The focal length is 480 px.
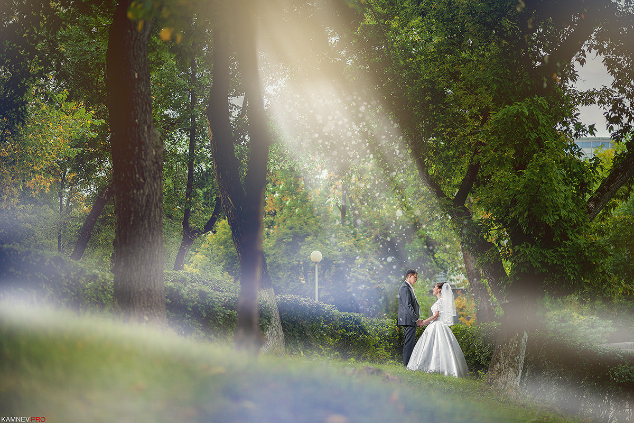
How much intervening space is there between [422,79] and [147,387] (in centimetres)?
1102

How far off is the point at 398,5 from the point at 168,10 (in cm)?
811

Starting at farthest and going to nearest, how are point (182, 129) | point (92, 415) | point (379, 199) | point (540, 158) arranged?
1. point (182, 129)
2. point (379, 199)
3. point (540, 158)
4. point (92, 415)

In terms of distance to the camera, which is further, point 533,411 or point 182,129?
point 182,129

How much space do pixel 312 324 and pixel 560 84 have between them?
28.4ft

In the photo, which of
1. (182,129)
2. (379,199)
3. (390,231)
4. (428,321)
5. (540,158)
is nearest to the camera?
(540,158)

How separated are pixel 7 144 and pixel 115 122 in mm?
10264

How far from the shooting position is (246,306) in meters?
9.41

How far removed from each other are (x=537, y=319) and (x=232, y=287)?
701cm

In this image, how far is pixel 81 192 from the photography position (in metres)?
30.0

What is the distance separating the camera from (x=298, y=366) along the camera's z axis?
4.36 metres

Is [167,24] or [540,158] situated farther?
[540,158]

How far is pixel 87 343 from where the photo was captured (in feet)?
11.3

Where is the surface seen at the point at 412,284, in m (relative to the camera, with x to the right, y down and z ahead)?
(2.49, 1.88, 12.34)

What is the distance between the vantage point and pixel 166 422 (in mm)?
2783

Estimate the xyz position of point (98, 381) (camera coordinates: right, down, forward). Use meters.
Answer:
(-1.34, 1.04, 2.91)

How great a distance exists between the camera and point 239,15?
9508mm

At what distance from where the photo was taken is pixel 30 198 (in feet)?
78.6

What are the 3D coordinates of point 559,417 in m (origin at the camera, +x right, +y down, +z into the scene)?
(3.67, 3.12, 7.20)

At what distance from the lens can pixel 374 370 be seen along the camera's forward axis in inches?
193

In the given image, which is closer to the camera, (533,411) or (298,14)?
(533,411)

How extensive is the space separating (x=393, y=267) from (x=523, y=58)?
2642cm

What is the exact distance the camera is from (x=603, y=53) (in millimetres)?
11664
